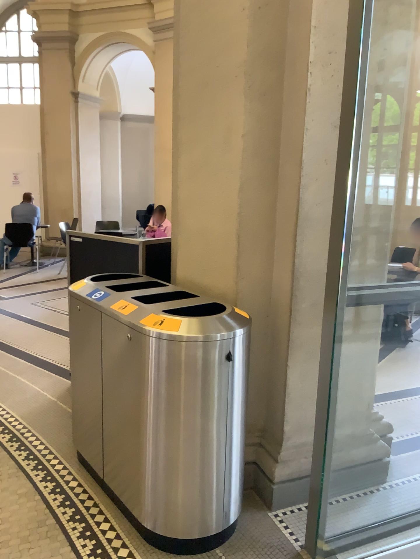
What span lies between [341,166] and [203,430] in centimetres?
113

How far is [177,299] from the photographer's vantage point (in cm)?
228

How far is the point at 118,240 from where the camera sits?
303 cm

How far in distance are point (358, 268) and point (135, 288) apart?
1139 mm

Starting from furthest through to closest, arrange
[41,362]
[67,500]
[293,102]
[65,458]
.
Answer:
[41,362] > [65,458] > [67,500] > [293,102]

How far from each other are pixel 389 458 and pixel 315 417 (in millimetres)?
1093

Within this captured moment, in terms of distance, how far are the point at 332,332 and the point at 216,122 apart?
3.88 feet

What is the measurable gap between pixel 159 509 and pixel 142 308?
839mm

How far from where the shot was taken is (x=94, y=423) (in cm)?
247

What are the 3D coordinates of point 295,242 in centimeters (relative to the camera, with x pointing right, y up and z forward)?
(39, 16, 216)

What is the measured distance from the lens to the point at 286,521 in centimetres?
218

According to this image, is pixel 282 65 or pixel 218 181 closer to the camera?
pixel 282 65

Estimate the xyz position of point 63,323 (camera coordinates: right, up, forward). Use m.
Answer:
(-1.56, -0.48, 4.95)

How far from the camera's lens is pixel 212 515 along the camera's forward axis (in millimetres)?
1952

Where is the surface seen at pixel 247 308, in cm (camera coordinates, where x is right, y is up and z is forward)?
(18, -15, 235)

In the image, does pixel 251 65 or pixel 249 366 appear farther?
pixel 249 366

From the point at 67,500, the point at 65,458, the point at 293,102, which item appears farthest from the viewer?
the point at 65,458

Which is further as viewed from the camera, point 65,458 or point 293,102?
point 65,458

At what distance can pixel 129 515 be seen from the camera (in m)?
2.19

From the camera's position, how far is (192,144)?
2.46 m

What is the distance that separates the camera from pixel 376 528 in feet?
7.13

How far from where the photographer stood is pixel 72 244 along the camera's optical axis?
330cm

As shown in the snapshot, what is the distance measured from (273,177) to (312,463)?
1.29 m
